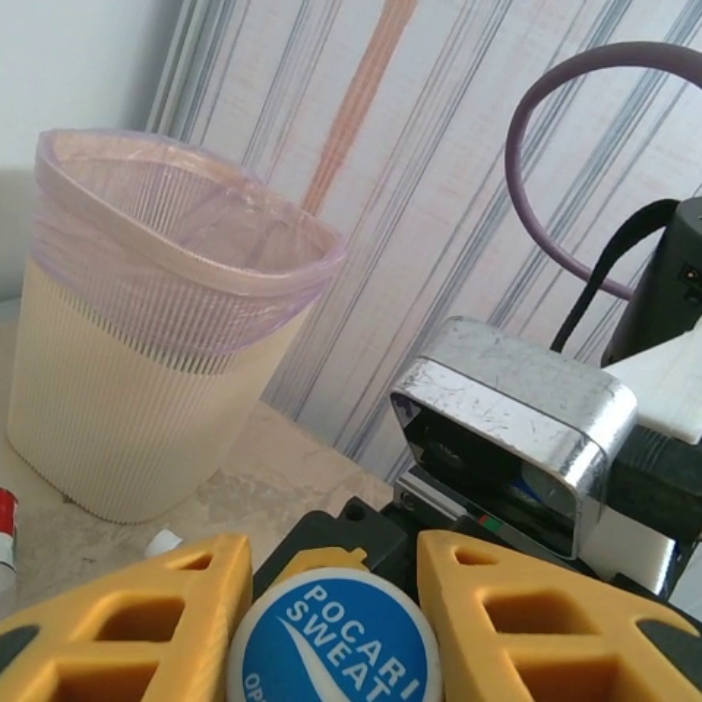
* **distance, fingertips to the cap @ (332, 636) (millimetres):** 22
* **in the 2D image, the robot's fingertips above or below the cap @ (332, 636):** above
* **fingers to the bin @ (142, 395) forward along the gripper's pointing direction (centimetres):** 33.3
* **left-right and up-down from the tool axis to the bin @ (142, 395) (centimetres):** left: 15.4, down: 16.9
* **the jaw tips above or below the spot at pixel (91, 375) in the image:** below
